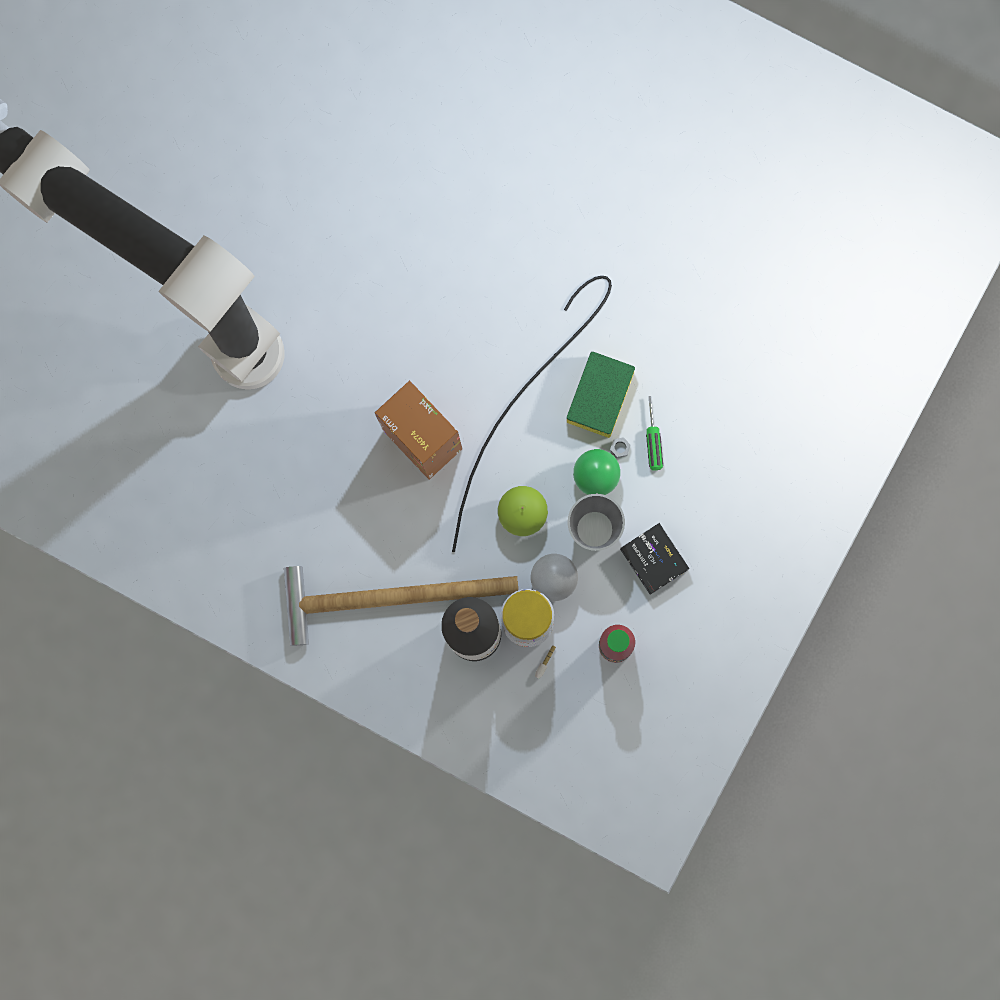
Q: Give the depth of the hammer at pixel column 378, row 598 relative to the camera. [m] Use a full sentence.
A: The camera depth at the hammer at pixel column 378, row 598 is 3.07 metres.
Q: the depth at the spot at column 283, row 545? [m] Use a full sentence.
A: Along the camera's viewing axis, the spot at column 283, row 545 is 3.11 metres out.
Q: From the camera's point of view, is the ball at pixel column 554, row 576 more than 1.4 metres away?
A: Yes.
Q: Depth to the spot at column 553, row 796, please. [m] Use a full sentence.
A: Relative to the camera, the spot at column 553, row 796 sits at a depth of 3.06 metres.
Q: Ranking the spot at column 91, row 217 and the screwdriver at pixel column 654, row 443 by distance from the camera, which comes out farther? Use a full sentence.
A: Seen from the camera, of the spot at column 91, row 217 and the screwdriver at pixel column 654, row 443 the further one is the screwdriver at pixel column 654, row 443.
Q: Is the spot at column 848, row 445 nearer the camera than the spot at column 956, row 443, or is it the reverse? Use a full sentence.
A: Depth-wise, of the spot at column 848, row 445 and the spot at column 956, row 443, the nearer is the spot at column 848, row 445.
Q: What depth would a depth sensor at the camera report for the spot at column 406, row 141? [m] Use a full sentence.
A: The camera sees the spot at column 406, row 141 at a depth of 3.18 metres.
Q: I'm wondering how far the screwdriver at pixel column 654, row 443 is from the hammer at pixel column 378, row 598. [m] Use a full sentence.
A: distance from the hammer at pixel column 378, row 598 to the screwdriver at pixel column 654, row 443 is roughly 0.45 metres
